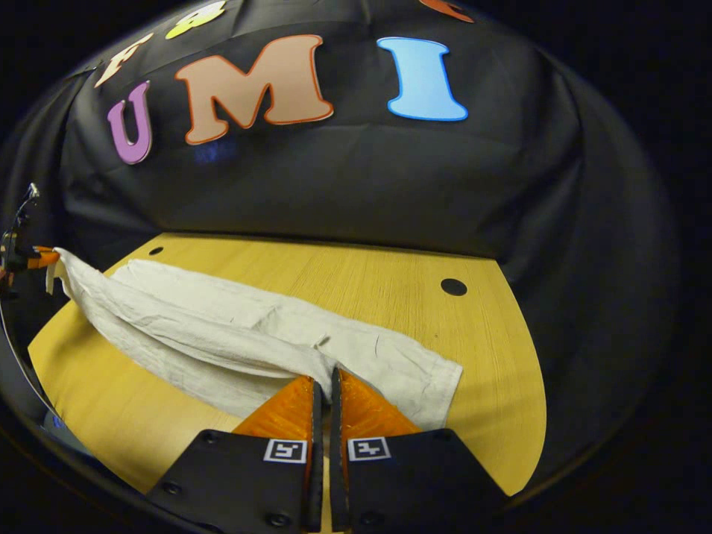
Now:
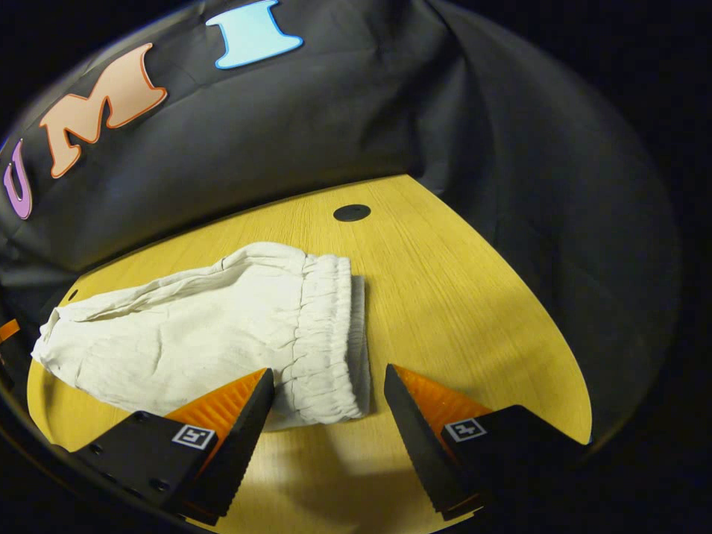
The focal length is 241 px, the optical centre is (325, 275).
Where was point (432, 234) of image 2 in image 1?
[501, 322]
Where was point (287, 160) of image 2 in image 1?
[418, 222]
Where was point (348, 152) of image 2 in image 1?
[464, 231]
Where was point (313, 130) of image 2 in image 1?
[448, 206]
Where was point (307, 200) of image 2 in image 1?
[419, 259]
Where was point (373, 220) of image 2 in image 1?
[467, 299]
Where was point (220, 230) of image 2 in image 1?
[341, 258]
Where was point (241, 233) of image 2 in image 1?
[363, 270]
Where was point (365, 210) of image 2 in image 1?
[463, 288]
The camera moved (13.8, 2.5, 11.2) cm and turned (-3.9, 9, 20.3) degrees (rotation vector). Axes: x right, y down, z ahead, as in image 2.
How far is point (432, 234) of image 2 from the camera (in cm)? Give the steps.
Same point in image 1: (501, 322)
Lens distortion: too large to triangulate
Estimated depth ≈ 29.2 cm
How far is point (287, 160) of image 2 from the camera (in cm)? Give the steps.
Same point in image 1: (418, 222)
Lens distortion: too large to triangulate
Estimated depth ≈ 40.7 cm
